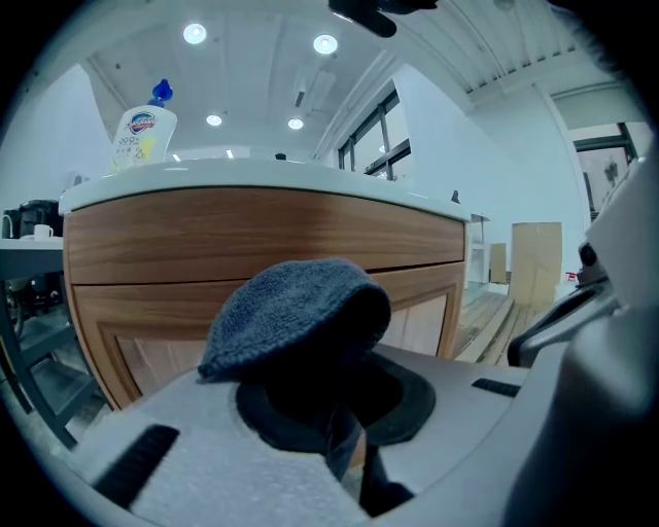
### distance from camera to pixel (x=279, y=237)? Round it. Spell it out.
twelve centimetres

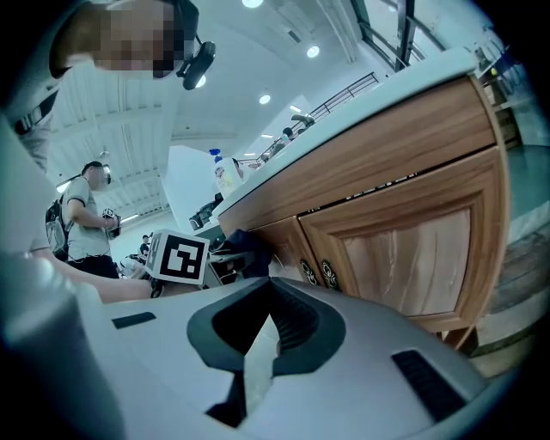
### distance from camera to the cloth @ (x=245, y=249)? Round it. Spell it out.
twenty-six centimetres

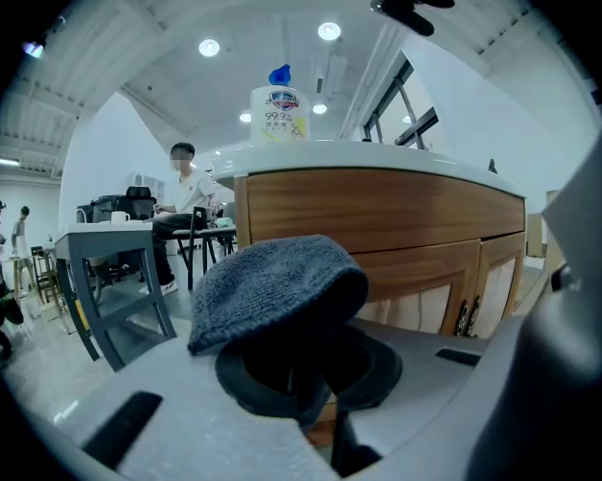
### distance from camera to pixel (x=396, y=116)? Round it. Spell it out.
two hundred eighty-eight centimetres

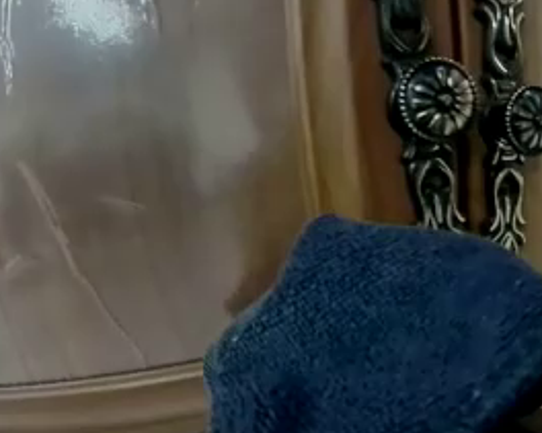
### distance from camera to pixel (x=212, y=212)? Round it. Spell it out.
eleven centimetres

